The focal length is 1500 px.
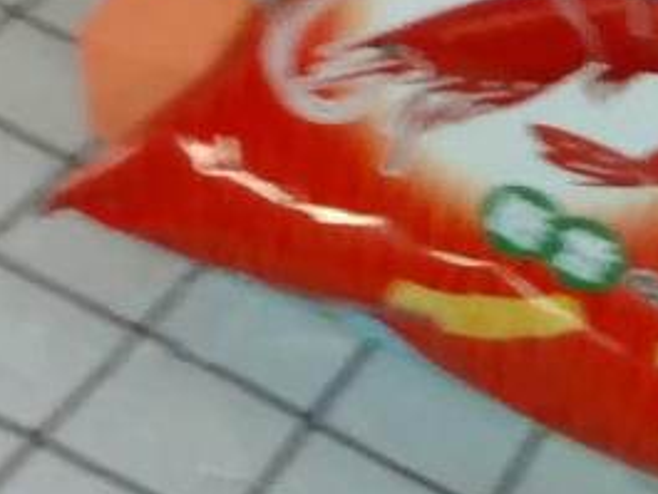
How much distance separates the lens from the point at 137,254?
39.2 cm

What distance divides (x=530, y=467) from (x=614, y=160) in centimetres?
7.7

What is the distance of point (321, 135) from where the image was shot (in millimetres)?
347

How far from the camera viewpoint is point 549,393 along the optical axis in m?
0.338

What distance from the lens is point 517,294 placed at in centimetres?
33.3

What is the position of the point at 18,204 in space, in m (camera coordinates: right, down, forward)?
(-0.078, -0.010, 0.399)

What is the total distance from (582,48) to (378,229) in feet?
0.226

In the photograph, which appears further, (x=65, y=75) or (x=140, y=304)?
(x=65, y=75)

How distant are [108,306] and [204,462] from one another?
0.169 feet

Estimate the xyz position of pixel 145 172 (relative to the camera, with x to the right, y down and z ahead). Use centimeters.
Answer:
(-4.1, -1.7, 35.4)

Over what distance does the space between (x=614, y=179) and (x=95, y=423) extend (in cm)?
13.3

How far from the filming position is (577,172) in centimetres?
34.6

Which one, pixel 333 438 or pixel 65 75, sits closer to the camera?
pixel 333 438

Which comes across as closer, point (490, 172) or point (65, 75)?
point (490, 172)

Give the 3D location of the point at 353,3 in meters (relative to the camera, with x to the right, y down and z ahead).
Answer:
(0.006, -0.057, 0.362)

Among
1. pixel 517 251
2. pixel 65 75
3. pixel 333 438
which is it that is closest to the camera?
pixel 517 251

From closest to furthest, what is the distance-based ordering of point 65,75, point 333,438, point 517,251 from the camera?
point 517,251
point 333,438
point 65,75

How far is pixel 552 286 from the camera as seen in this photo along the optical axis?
333 millimetres

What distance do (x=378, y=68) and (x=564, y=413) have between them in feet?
0.298

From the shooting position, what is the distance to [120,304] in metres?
0.381

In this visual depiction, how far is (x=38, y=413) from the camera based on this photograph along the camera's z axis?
357mm

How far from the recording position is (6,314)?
37.6 cm
